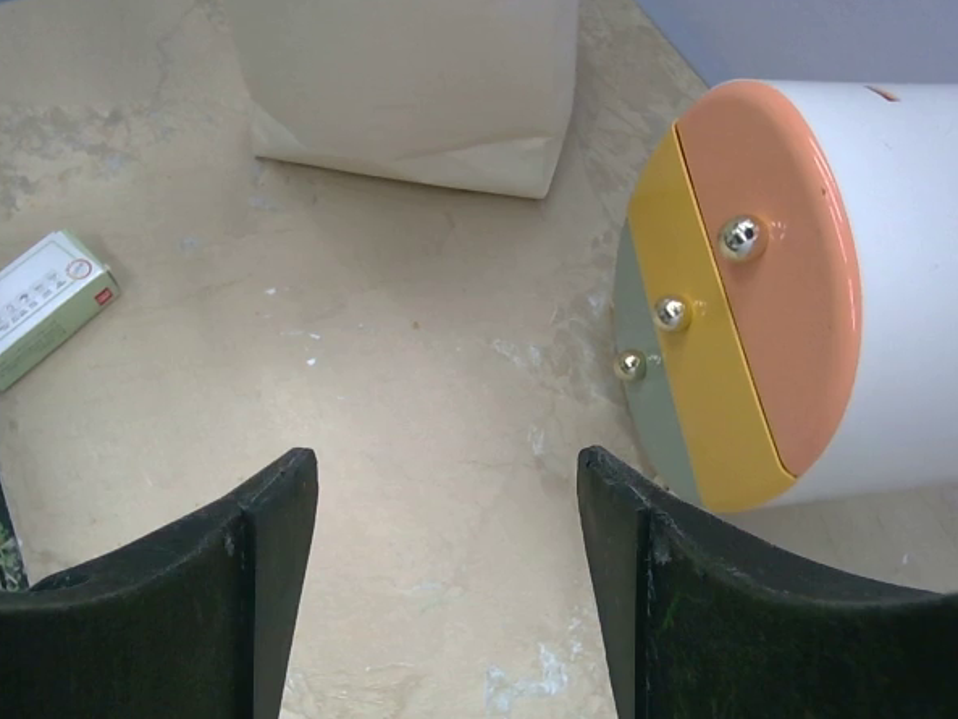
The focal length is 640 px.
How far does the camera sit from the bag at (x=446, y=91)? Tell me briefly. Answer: From where the picture was taken, the bag at (x=446, y=91) is about 45.3 cm away.
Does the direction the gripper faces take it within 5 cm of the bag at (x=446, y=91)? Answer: no
